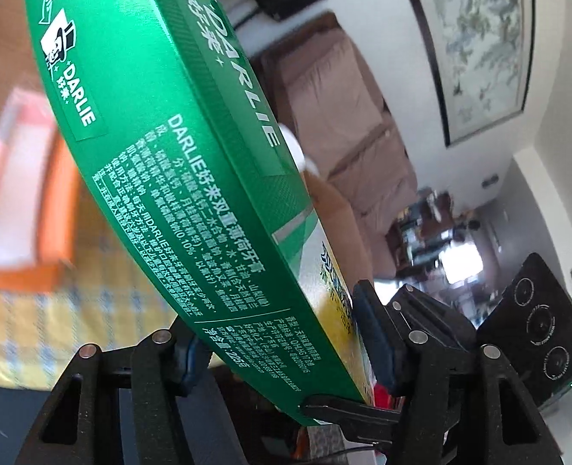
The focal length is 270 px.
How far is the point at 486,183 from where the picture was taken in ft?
9.426

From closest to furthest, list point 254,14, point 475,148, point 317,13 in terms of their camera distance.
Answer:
1. point 254,14
2. point 317,13
3. point 475,148

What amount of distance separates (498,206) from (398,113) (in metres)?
3.115

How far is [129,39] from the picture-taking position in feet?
0.140

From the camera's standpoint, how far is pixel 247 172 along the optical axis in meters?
0.062

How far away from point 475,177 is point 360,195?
2.056 meters

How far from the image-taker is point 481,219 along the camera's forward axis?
367.1 cm

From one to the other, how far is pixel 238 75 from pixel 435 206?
3382mm

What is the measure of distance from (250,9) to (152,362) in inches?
44.91

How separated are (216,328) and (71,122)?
0.249 feet

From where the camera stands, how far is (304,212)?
0.309ft

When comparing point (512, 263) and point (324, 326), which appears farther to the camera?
point (512, 263)

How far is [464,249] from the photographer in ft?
12.060

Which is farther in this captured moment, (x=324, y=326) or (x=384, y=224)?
(x=384, y=224)

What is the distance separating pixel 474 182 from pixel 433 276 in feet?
5.376

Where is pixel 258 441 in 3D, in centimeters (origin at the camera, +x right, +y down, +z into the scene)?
(-11.5, 87.9, 88.5)

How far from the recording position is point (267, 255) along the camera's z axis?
0.067 metres

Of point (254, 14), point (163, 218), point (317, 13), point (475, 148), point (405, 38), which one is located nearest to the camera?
point (163, 218)

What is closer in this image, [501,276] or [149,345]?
[149,345]

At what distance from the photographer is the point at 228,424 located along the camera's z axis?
25.1cm

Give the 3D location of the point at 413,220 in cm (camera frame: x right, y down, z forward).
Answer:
(129.2, -11.6, 254.1)

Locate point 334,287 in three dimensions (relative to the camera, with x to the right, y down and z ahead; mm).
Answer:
(19, 21, 102)

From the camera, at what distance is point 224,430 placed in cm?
24.0
